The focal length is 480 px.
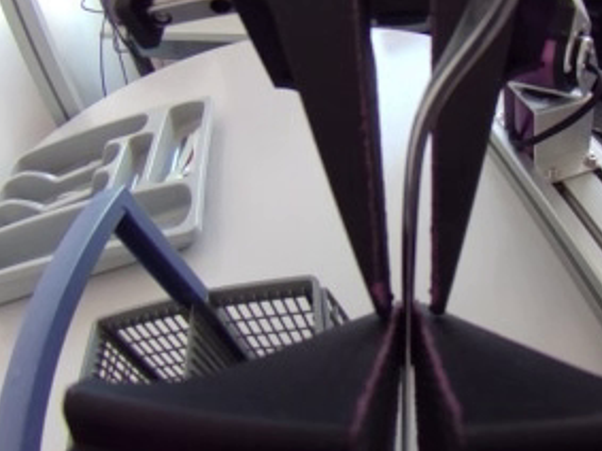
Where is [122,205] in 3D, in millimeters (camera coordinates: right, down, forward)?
(-82, -8, 209)

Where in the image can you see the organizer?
(86, 190)

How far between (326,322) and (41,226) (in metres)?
0.45

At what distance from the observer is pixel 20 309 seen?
512mm

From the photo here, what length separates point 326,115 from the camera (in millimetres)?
91

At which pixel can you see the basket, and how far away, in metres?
[205,330], 0.275 metres

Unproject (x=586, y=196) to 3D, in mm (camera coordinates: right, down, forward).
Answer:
(224, -20, 333)

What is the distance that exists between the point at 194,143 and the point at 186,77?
0.27m

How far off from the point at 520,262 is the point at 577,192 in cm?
7.5

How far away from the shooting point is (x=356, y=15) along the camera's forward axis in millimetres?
88

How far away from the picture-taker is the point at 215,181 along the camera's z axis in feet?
1.85

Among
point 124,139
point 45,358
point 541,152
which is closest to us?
point 45,358

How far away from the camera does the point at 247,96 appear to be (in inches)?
27.71

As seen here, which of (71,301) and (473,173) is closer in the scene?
(473,173)

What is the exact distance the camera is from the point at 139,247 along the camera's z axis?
231mm

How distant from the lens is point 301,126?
0.60 meters

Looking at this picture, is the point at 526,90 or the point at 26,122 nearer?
the point at 526,90

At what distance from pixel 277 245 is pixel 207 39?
0.75m

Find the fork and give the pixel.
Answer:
(447, 94)

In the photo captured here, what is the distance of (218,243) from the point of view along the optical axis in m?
0.48
